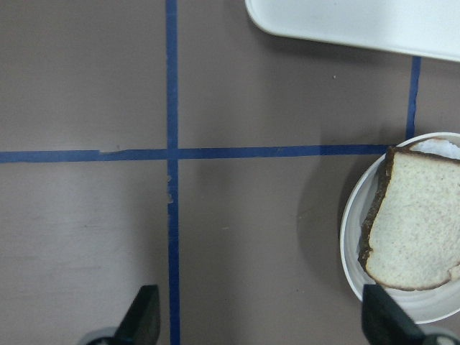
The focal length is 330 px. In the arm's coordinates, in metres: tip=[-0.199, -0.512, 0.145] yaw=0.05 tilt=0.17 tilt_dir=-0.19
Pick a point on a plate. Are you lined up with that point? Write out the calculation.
Plate: at (430, 305)
Spot straight below the gripper: (218, 212)
Offset right in the picture ≈ 0.224 m
Offset up in the picture ≈ -0.111 m
Picture right, in the arm's axes = (cos(yaw), sin(yaw)) = (cos(0.05), sin(0.05)) = (0.999, 0.050)
Picture up, in the arm's axes = (-sin(yaw), cos(yaw)) = (-0.050, 0.999)
Move = offset right × picture right + offset up × picture up = 0.224 × (0.999, 0.050) + (-0.111) × (-0.050, 0.999) = (0.229, -0.100) m
Goal = tip + move = (-0.199, -0.512) + (0.229, -0.100) = (0.030, -0.612) m
Length of the move = √(0.229² + (-0.100)²) = 0.250 m
Lined up (within 0.02 m)? 0.250 ≥ 0.02, so no
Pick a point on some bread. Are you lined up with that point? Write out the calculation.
Bread: at (410, 251)
Spot straight below the gripper: (218, 212)
Offset right in the picture ≈ 0.183 m
Offset up in the picture ≈ -0.043 m
Picture right, in the arm's axes = (cos(yaw), sin(yaw)) = (cos(0.05), sin(0.05)) = (0.999, 0.050)
Picture up, in the arm's axes = (-sin(yaw), cos(yaw)) = (-0.050, 0.999)
Move = offset right × picture right + offset up × picture up = 0.183 × (0.999, 0.050) + (-0.043) × (-0.050, 0.999) = (0.185, -0.034) m
Goal = tip + move = (-0.199, -0.512) + (0.185, -0.034) = (-0.014, -0.546) m
Length of the move = √(0.185² + (-0.034)²) = 0.188 m
Lined up (within 0.02 m)? 0.188 ≥ 0.02, so no
